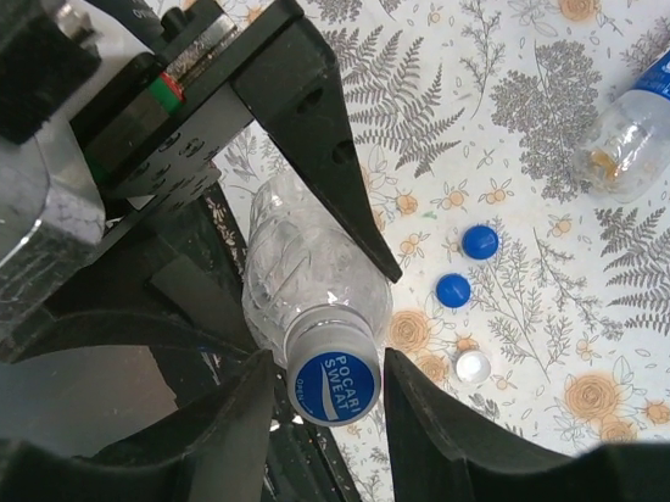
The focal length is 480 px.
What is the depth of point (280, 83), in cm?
10.3
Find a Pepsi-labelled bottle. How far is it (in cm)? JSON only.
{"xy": [662, 102], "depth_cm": 33.6}
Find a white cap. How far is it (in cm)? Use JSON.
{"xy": [473, 367], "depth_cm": 43.6}
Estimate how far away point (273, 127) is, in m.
0.109
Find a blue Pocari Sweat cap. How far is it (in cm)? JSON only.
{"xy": [333, 384], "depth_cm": 14.8}
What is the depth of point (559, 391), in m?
0.427
